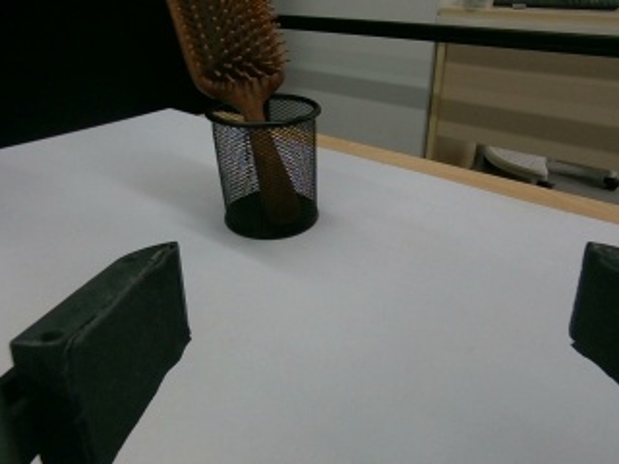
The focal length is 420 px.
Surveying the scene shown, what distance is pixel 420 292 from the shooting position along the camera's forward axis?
0.941 feet

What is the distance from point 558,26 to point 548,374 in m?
1.244

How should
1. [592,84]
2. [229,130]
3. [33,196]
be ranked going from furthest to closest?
[592,84] → [33,196] → [229,130]

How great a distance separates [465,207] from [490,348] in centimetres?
18.3

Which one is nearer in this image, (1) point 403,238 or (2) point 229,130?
(2) point 229,130

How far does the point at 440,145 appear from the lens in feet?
5.312

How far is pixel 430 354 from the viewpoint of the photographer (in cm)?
23.8

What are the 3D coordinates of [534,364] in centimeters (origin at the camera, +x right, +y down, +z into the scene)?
(12.7, 7.5, 22.7)

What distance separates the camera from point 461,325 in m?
0.257

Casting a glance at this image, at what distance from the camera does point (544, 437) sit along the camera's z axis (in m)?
0.191

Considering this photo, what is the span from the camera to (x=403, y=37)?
1148mm

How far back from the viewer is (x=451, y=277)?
0.984 feet

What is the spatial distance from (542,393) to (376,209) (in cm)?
21.9

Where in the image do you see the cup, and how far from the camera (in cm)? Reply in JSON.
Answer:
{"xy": [269, 165], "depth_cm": 32.1}

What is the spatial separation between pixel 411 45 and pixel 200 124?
104.8cm

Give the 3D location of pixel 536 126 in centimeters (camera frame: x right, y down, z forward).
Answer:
(73.2, -34.0, 129.7)

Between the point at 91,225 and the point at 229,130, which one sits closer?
the point at 229,130

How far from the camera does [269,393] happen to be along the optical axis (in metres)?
0.220
